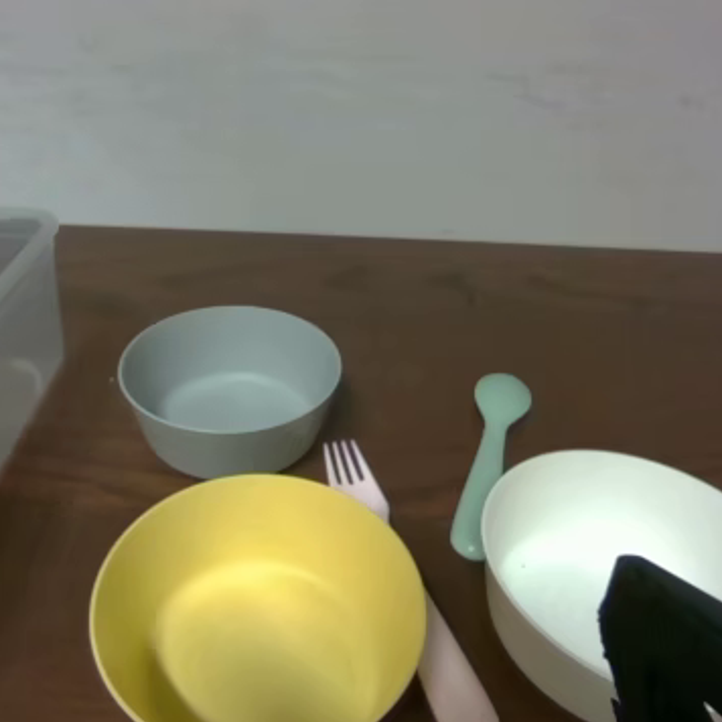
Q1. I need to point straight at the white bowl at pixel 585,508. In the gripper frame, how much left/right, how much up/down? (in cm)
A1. The alignment correction needed for the white bowl at pixel 585,508 in the tool frame is 13.7 centimeters to the right and 11.2 centimeters down.

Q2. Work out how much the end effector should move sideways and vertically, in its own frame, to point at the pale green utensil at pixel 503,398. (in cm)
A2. The gripper should go 13.0 centimeters to the right and 10.9 centimeters down.

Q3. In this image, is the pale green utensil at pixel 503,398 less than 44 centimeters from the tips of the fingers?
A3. Yes

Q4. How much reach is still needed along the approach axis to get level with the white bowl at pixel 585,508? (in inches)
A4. Around 6.8 inches forward.

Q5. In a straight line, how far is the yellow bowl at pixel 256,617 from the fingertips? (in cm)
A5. Estimated at 19.1 centimeters.

